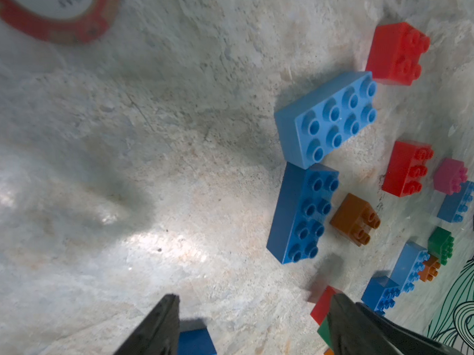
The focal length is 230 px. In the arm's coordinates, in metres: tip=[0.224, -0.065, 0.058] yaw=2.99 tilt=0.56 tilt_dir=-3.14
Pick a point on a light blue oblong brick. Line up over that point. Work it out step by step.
Light blue oblong brick: at (327, 115)
Going straight down, the gripper lands at: (208, 234)
Error right in the picture ≈ 0.066 m
Error up in the picture ≈ 0.064 m
Picture right, in the arm's axes = (cos(yaw), sin(yaw)) = (cos(2.99), sin(2.99)) = (-0.989, 0.151)
Picture up, in the arm's axes = (-sin(yaw), cos(yaw)) = (-0.151, -0.989)
Move = error right × picture right + error up × picture up = 0.066 × (-0.989, 0.151) + 0.064 × (-0.151, -0.989) = (-0.075, -0.053) m
New position = tip + move = (0.224, -0.065) + (-0.075, -0.053) = (0.149, -0.118) m
Distance to move = √((-0.075)² + (-0.053)²) = 0.092 m
Lined up to begin with (within 0.02 m)? 0.092 ≥ 0.02, so no
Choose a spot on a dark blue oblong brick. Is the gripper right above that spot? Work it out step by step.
Dark blue oblong brick: at (304, 212)
Going straight down, the gripper lands at: (208, 234)
Error right in the picture ≈ 0.056 m
Error up in the picture ≈ 0.008 m
Picture right, in the arm's axes = (cos(yaw), sin(yaw)) = (cos(2.99), sin(2.99)) = (-0.989, 0.151)
Picture up, in the arm's axes = (-sin(yaw), cos(yaw)) = (-0.151, -0.989)
Move = error right × picture right + error up × picture up = 0.056 × (-0.989, 0.151) + 0.008 × (-0.151, -0.989) = (-0.057, 0.001) m
New position = tip + move = (0.224, -0.065) + (-0.057, 0.001) = (0.167, -0.064) m
Distance to move = √((-0.057)² + 0.001²) = 0.057 m
Lined up (within 0.02 m)? 0.057 ≥ 0.02, so no
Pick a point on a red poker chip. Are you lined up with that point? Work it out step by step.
Red poker chip: at (43, 3)
Going straight down, the gripper lands at: (208, 234)
Error right in the picture ≈ -0.047 m
Error up in the picture ≈ 0.103 m
Picture right, in the arm's axes = (cos(yaw), sin(yaw)) = (cos(2.99), sin(2.99)) = (-0.989, 0.151)
Picture up, in the arm's axes = (-sin(yaw), cos(yaw)) = (-0.151, -0.989)
Move = error right × picture right + error up × picture up = -0.047 × (-0.989, 0.151) + 0.103 × (-0.151, -0.989) = (0.031, -0.109) m
New position = tip + move = (0.224, -0.065) + (0.031, -0.109) = (0.255, -0.174) m
Distance to move = √(0.031² + (-0.109)²) = 0.113 m
Lined up (within 0.02 m)? 0.113 ≥ 0.02, so no
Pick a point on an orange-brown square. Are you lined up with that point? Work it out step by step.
Orange-brown square: at (354, 217)
Going straight down, the gripper lands at: (208, 234)
Error right in the picture ≈ 0.123 m
Error up in the picture ≈ -0.022 m, after correcting for the viewing angle (in raw pixels, the point is above the landing spot)
Picture right, in the arm's axes = (cos(yaw), sin(yaw)) = (cos(2.99), sin(2.99)) = (-0.989, 0.151)
Picture up, in the arm's axes = (-sin(yaw), cos(yaw)) = (-0.151, -0.989)
Move = error right × picture right + error up × picture up = 0.123 × (-0.989, 0.151) + (-0.022) × (-0.151, -0.989) = (-0.118, 0.040) m
New position = tip + move = (0.224, -0.065) + (-0.118, 0.040) = (0.106, -0.025) m
Distance to move = √((-0.118)² + 0.040²) = 0.125 m
Lined up (within 0.02 m)? 0.125 ≥ 0.02, so no
